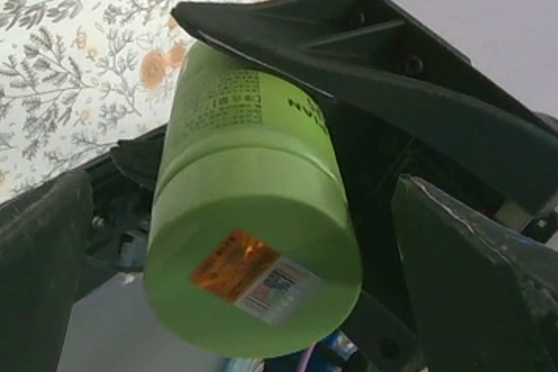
<question>Would you mind estimating how wide the green bottle is? Roughly is fine.</question>
<answer>Around 44 mm across.</answer>
<question>What is the maximum extent of the green bottle? Roughly is fine.</question>
<answer>My estimate is 74 mm.</answer>
<question>please estimate depth for the green bottle
Roughly is fine.</question>
<answer>I'd estimate 134 mm.</answer>
